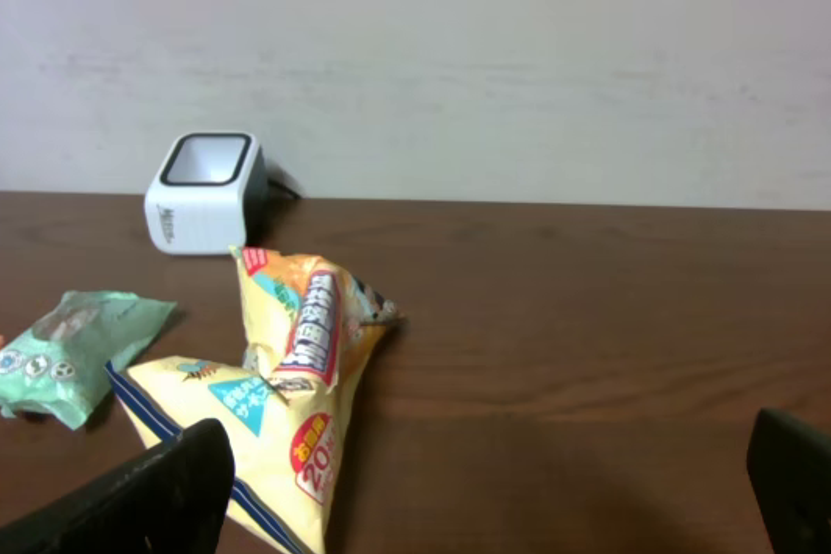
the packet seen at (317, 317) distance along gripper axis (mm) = 165
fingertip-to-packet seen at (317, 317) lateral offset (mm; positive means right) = -88
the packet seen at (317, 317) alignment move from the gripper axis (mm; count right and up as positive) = [-88, -60]
